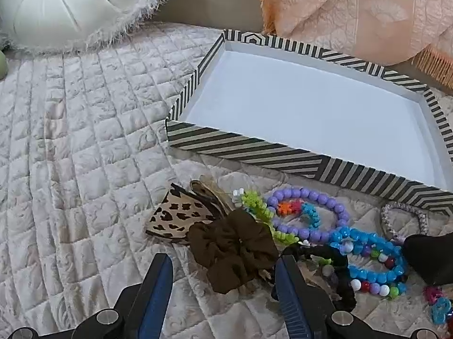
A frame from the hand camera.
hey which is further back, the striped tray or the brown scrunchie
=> Farther: the striped tray
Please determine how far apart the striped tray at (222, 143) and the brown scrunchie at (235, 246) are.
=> Somewhere around 0.110 meters.
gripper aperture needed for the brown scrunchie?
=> About 0.052 meters across.
